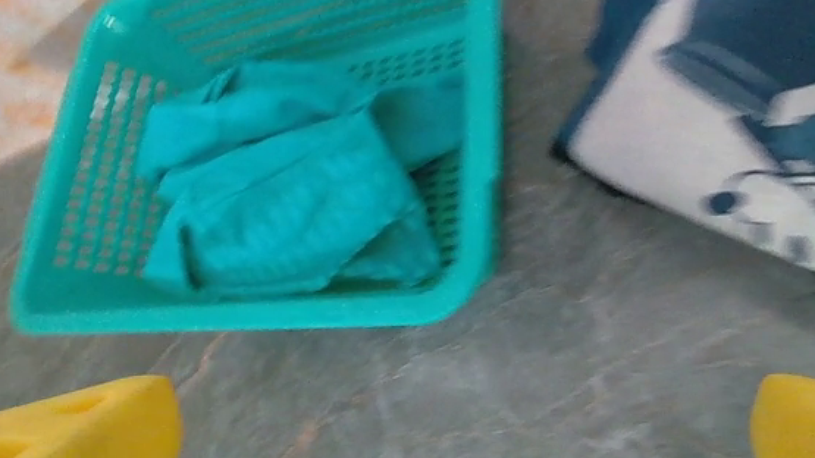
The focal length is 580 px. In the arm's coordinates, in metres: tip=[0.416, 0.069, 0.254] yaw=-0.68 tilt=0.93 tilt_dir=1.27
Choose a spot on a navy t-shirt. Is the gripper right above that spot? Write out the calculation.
Navy t-shirt: at (780, 88)
Spot straight below the gripper: (670, 412)
Offset right in the image: about 0.068 m
Offset up in the image: about 0.107 m
Image right, in the arm's axes = (cos(yaw), sin(yaw)) = (cos(-0.68), sin(-0.68)) = (0.778, -0.629)
Image up, in the arm's axes = (-sin(yaw), cos(yaw)) = (0.629, 0.778)
Move = offset right * image right + offset up * image up = 0.068 * (0.778, -0.629) + 0.107 * (0.629, 0.778) = (0.120, 0.040) m
New position = tip + move = (0.416, 0.069) + (0.120, 0.040) = (0.536, 0.109) m
Length of the move = sqrt(0.120^2 + 0.040^2) = 0.126 m
Lined up (within 0.02 m)? 0.126 >= 0.02, so no
